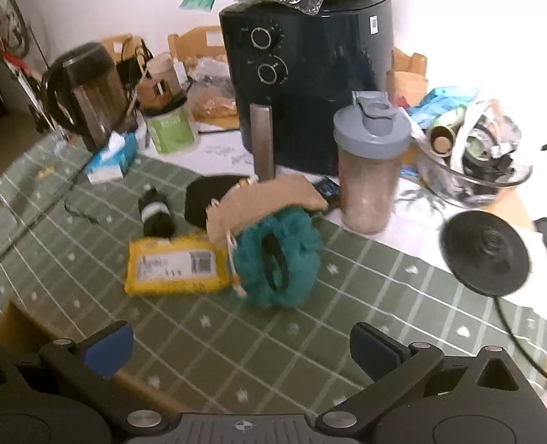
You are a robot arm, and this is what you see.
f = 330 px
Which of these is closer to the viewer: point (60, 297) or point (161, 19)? point (60, 297)
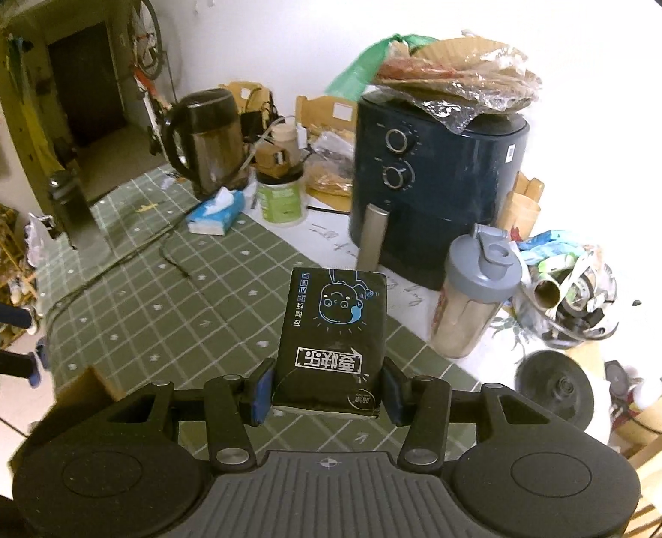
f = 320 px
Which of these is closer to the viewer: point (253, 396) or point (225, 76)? point (253, 396)
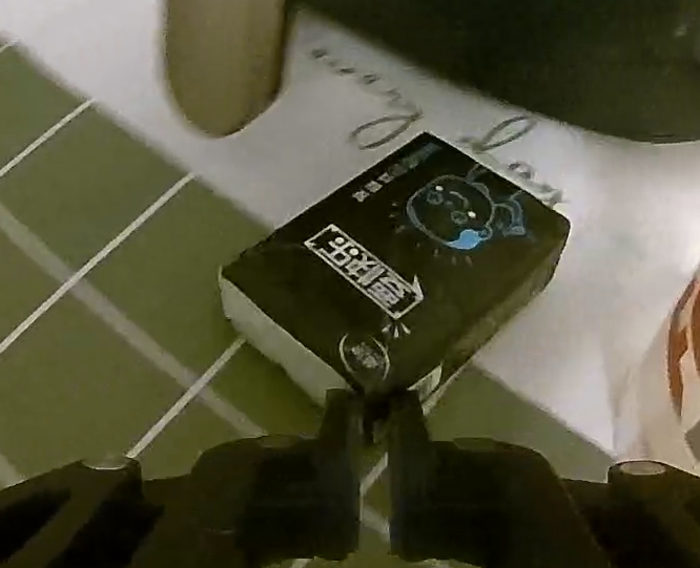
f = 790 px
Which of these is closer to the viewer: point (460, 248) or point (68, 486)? point (68, 486)
